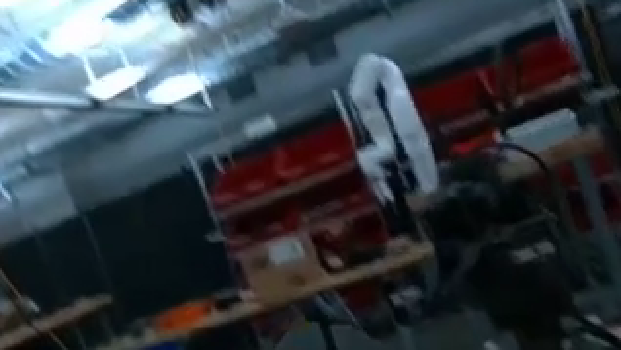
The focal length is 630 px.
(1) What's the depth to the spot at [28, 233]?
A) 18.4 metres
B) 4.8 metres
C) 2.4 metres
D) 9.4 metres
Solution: B)
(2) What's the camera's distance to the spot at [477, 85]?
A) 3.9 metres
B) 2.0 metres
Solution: A)
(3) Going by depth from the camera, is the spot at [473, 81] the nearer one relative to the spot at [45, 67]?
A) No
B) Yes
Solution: B)
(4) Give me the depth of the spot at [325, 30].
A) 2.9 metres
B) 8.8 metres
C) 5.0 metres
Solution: C)
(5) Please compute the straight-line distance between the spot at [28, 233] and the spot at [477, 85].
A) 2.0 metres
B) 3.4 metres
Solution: B)
